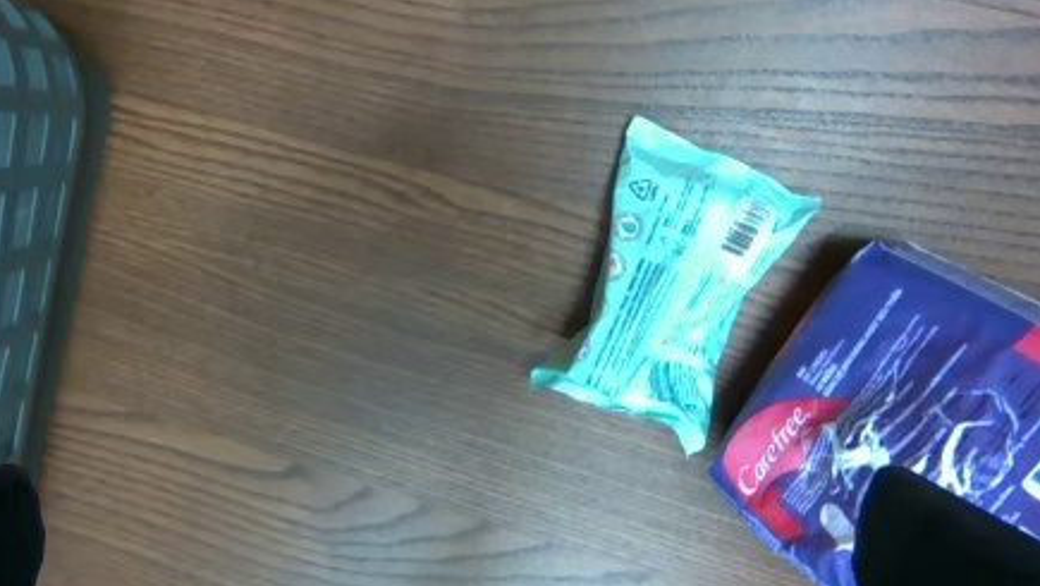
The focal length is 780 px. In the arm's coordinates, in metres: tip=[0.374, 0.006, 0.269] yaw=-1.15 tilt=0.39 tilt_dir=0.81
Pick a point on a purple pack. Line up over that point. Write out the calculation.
Purple pack: at (938, 376)
Going straight down, the gripper lands at: (523, 252)
Gap right in the picture ≈ 0.144 m
Gap up in the picture ≈ -0.027 m
Picture right, in the arm's axes = (cos(yaw), sin(yaw)) = (cos(-1.15), sin(-1.15)) = (0.408, -0.913)
Picture up, in the arm's axes = (-sin(yaw), cos(yaw)) = (0.913, 0.408)
Move = gap right * picture right + gap up * picture up = 0.144 * (0.408, -0.913) + (-0.027) * (0.913, 0.408) = (0.034, -0.142) m
Goal = tip + move = (0.374, 0.006) + (0.034, -0.142) = (0.408, -0.136) m
Distance to move = sqrt(0.034^2 + (-0.142)^2) = 0.146 m
Lined up before the move (within 0.02 m)? 0.146 >= 0.02, so no
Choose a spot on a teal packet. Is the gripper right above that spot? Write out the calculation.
Teal packet: at (708, 221)
Going straight down, the gripper lands at: (523, 252)
Gap right in the picture ≈ 0.078 m
Gap up in the picture ≈ 0.019 m
Picture right, in the arm's axes = (cos(yaw), sin(yaw)) = (cos(-1.15), sin(-1.15)) = (0.408, -0.913)
Picture up, in the arm's axes = (-sin(yaw), cos(yaw)) = (0.913, 0.408)
Move = gap right * picture right + gap up * picture up = 0.078 * (0.408, -0.913) + 0.019 * (0.913, 0.408) = (0.049, -0.063) m
Goal = tip + move = (0.374, 0.006) + (0.049, -0.063) = (0.423, -0.057) m
Distance to move = sqrt(0.049^2 + (-0.063)^2) = 0.080 m
Lined up (within 0.02 m)? 0.080 >= 0.02, so no
